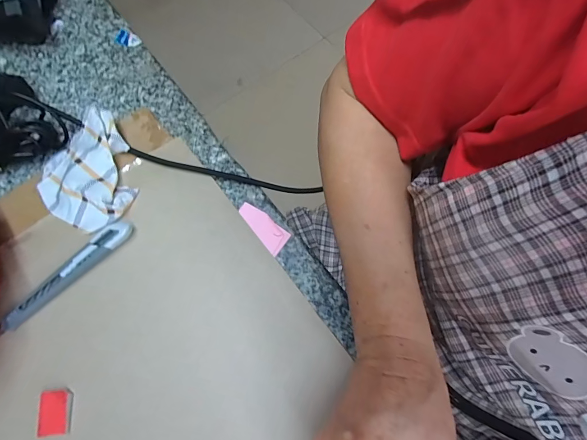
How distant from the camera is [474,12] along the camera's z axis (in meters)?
0.149

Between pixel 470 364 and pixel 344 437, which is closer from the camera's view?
pixel 344 437

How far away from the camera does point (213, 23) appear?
1767 millimetres

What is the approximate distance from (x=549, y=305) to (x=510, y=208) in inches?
2.11

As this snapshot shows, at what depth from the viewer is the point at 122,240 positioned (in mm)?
271

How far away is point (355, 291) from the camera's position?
0.229 m

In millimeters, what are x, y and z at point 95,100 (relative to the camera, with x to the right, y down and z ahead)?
(-206, -125, 335)

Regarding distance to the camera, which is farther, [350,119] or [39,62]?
[39,62]

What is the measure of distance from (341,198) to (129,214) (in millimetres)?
186

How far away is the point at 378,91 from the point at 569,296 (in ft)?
0.529

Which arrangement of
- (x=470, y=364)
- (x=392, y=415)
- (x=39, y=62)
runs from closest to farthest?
(x=392, y=415) → (x=470, y=364) → (x=39, y=62)

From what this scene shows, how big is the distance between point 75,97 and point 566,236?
423 mm

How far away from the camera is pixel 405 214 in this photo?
0.244 meters

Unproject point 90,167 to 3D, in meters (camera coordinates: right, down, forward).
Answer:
(-0.179, -0.047, 0.285)

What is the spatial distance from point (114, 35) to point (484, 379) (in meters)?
0.478

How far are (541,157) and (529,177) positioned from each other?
0.034 feet

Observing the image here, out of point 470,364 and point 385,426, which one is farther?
point 470,364

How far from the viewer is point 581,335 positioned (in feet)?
0.532

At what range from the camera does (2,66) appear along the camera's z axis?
356 millimetres

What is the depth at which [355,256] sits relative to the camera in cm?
23.2

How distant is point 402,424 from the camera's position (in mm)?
169

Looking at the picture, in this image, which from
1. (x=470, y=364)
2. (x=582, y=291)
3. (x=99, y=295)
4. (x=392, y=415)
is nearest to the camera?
(x=582, y=291)

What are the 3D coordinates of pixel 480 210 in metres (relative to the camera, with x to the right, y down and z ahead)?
(0.101, -0.005, 0.176)
